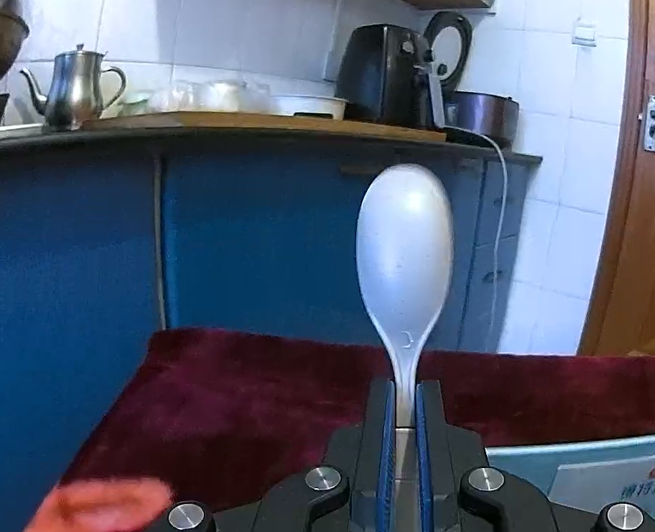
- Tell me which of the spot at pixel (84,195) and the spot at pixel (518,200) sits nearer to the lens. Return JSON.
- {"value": "spot at pixel (84,195)"}
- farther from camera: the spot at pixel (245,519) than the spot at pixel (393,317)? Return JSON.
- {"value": false}
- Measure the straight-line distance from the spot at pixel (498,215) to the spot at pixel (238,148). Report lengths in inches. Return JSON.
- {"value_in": 35.6}
